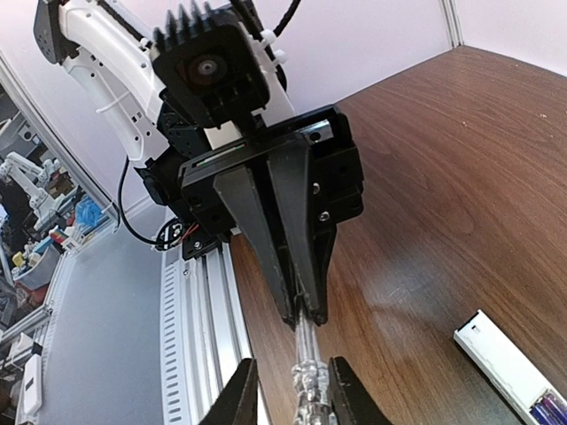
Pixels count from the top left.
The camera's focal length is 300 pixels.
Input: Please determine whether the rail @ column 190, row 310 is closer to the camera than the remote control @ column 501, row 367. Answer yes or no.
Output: No.
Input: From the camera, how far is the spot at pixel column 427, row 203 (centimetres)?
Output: 33.5 cm.
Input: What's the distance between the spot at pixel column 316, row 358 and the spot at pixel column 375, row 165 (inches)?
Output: 14.5 in.
